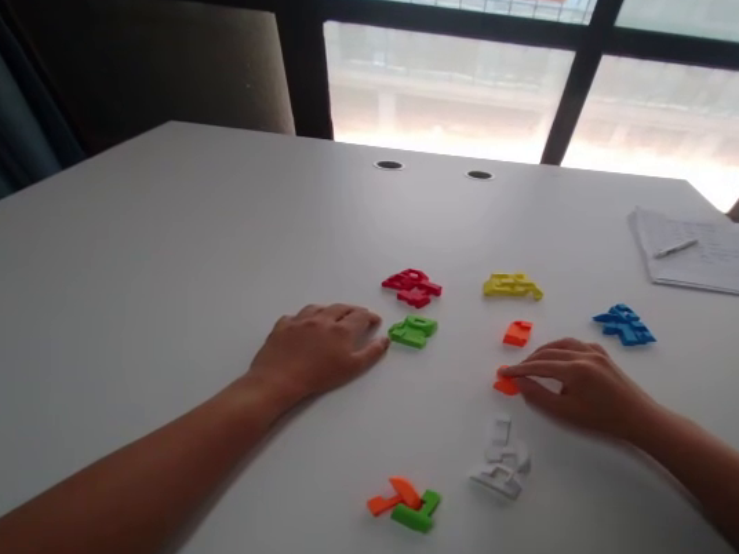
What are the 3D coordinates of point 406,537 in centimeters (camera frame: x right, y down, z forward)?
(2.3, 25.1, 27.0)

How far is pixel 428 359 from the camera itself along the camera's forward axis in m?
0.450

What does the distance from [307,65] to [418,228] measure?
89.9 centimetres

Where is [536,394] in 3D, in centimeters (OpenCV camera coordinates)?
(15.6, 14.5, 36.5)

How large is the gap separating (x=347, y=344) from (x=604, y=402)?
24.5 centimetres

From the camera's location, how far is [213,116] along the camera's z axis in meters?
1.687

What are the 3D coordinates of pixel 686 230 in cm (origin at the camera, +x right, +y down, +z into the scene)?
(58.3, -11.8, 74.7)

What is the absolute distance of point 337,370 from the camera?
0.400 meters

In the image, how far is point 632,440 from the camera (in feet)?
0.955

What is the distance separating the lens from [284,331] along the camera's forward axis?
437 millimetres

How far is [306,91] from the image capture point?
157.2cm

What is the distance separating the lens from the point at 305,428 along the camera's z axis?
0.358 m

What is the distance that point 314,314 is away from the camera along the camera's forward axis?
461 millimetres

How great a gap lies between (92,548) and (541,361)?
368mm

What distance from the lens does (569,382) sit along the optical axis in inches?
13.27
